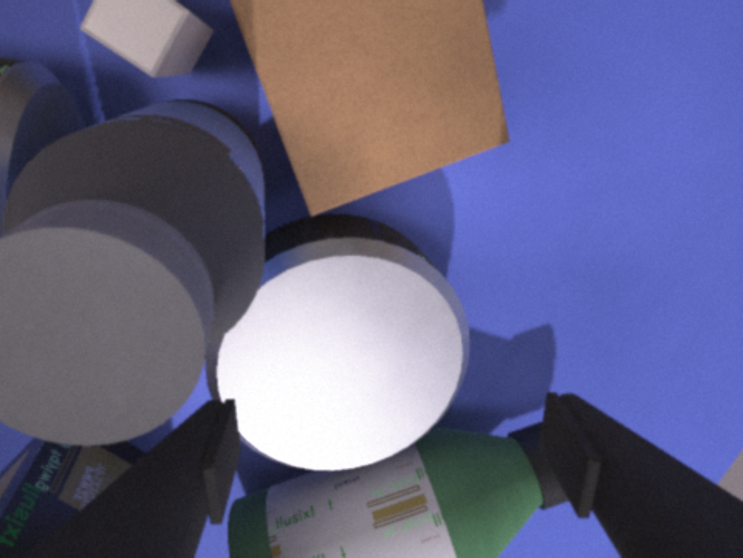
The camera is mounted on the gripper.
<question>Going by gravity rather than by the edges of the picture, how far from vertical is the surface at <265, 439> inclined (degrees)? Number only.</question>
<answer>89</answer>
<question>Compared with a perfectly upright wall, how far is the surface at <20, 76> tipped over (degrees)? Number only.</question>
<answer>12</answer>
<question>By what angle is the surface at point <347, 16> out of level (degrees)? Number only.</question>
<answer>0</answer>
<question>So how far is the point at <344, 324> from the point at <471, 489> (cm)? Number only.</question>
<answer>7.7</answer>
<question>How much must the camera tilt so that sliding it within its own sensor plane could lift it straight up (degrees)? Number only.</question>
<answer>65</answer>
